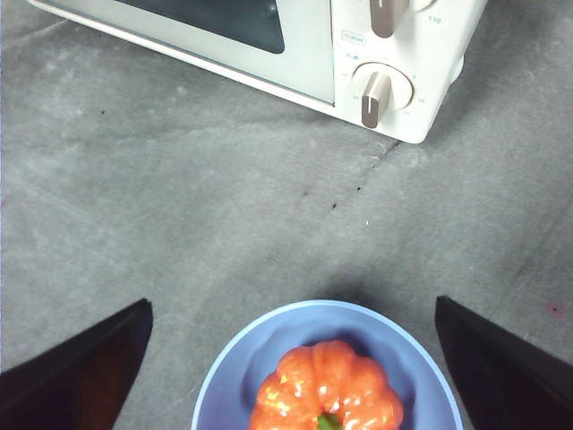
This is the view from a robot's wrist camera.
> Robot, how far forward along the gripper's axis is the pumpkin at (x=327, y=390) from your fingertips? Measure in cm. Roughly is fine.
5
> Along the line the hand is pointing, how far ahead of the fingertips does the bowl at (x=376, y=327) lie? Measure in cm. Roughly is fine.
8
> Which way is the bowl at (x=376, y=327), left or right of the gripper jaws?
right
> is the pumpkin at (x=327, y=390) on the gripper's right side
Yes.
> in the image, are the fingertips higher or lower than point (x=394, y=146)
Lower.
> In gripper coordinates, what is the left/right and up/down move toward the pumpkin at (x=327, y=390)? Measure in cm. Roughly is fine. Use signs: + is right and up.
2, -8
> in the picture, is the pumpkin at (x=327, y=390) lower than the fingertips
Yes.
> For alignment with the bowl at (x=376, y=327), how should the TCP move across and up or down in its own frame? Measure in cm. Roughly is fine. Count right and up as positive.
4, -7
